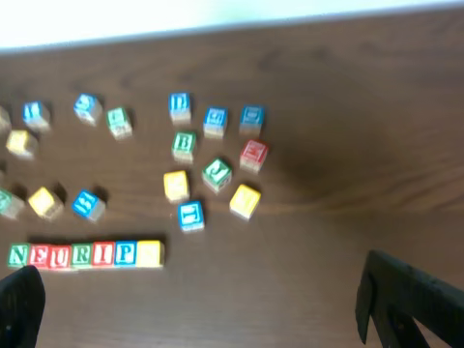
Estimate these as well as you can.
If someone blew on the blue-framed block at <125, 255> from the side facing away from the middle of the photo, which way would it drift in the image, right or left?
right
Would turning the camera to the left make the yellow block at <149, 246> drift toward the edge of the frame?
no
To get the blue-framed block at <125, 255> sliding toward the green-faced cube at <217, 170>, which side of it do I hit, left or right, camera view?
left
